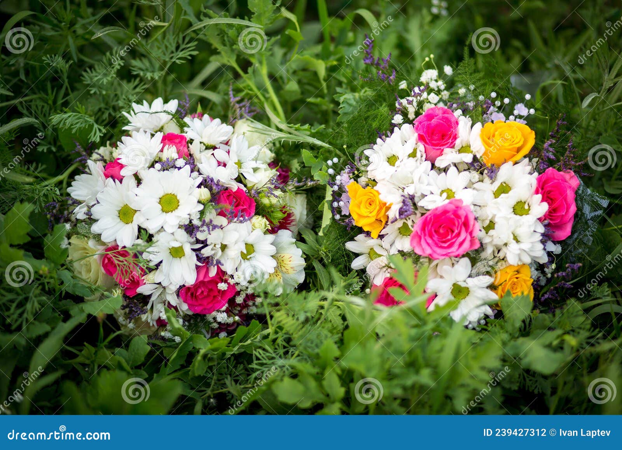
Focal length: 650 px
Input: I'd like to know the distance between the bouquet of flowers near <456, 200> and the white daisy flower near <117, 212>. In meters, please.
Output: 0.331
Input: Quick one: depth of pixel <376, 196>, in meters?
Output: 0.646
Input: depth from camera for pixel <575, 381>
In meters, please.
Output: 0.618
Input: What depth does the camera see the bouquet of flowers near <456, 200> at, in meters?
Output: 0.613
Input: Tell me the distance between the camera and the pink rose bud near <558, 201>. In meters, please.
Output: 0.628
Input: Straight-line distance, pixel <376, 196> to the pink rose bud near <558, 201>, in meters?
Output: 0.177
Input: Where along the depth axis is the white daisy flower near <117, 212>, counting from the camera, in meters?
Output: 0.641
